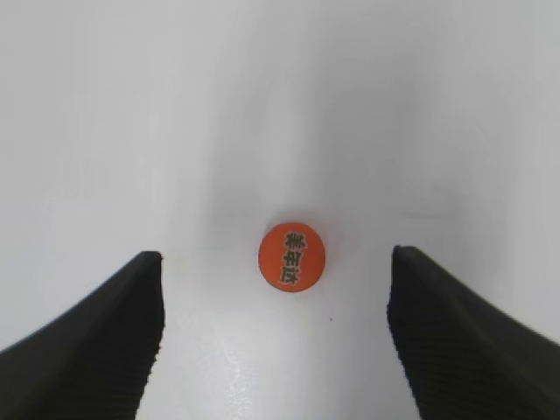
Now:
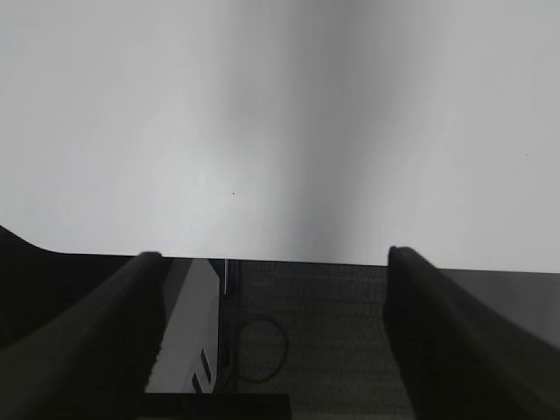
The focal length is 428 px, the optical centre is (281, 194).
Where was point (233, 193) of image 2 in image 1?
out of view
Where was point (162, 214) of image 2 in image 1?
out of view
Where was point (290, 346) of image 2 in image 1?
out of view
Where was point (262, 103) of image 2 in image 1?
out of view
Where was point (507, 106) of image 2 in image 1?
out of view
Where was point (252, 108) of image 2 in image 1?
out of view
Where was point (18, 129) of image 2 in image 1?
out of view
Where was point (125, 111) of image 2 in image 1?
out of view
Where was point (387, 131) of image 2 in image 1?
out of view
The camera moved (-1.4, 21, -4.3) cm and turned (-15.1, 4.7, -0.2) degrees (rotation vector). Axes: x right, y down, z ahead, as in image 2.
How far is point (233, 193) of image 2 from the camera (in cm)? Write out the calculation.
In image 1: out of view, so can't triangulate
Estimated depth ≈ 27.5 cm
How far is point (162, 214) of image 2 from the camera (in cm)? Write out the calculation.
In image 1: out of view, so can't triangulate
Estimated depth ≈ 27.6 cm
